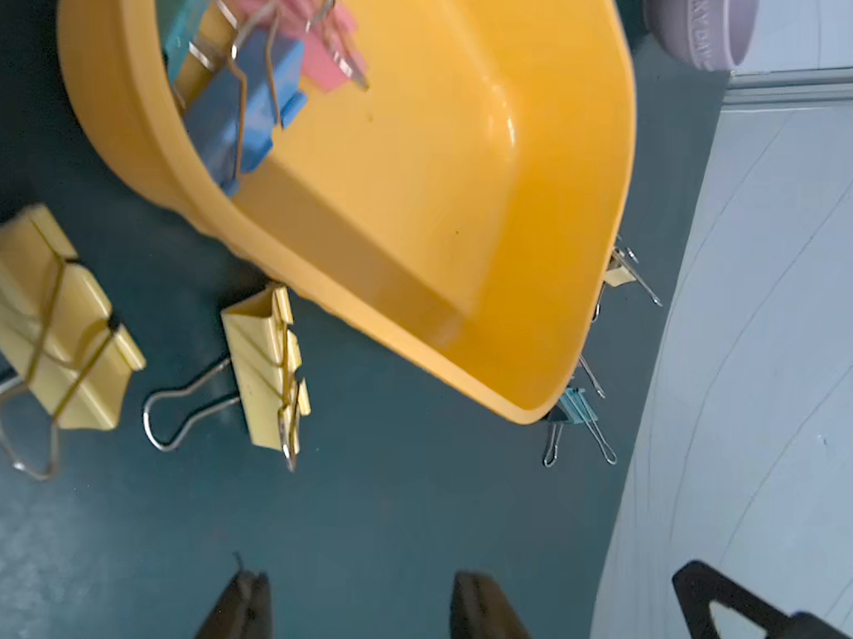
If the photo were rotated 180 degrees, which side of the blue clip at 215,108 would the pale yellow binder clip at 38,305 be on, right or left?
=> right
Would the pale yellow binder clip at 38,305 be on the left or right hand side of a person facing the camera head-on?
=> right
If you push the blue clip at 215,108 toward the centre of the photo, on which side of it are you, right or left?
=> left
